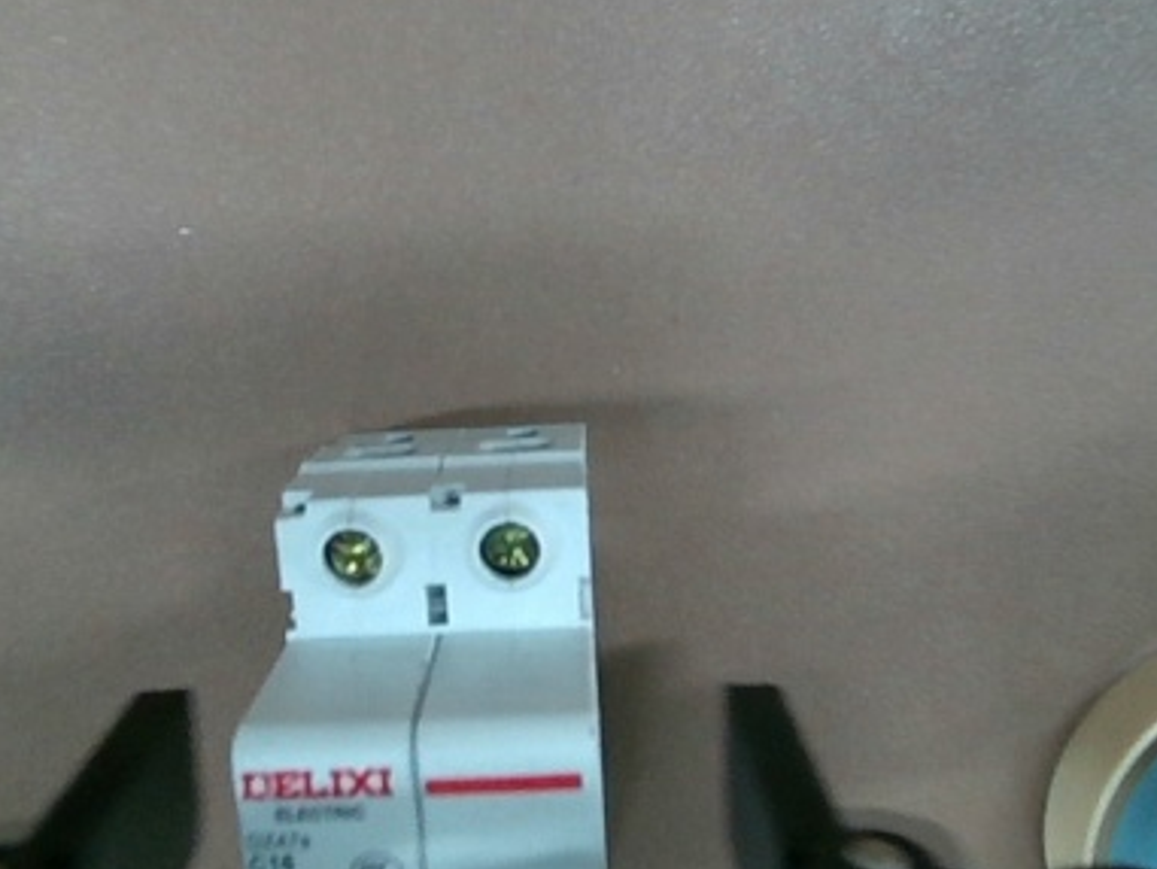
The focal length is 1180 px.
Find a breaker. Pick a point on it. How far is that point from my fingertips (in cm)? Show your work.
Where the fingertips would meet: pixel (458, 730), depth: about 16.4 cm
Breaker: pixel (417, 755), depth: about 11.3 cm
Ahead = object depth - fingertip depth = 11.3 - 16.4 = -5.1 cm
Right of the fingertips: about -0.1 cm
Down from the fingertips: about -1.6 cm
Straight-line distance = sqrt(ahead^2 + right^2 + down^2) = sqrt((-5.1)^2 + (-0.1)^2 + (-1.6)^2) = 5.3 cm
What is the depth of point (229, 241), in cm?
17.4
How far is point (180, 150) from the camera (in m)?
0.17
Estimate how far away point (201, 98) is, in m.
0.17
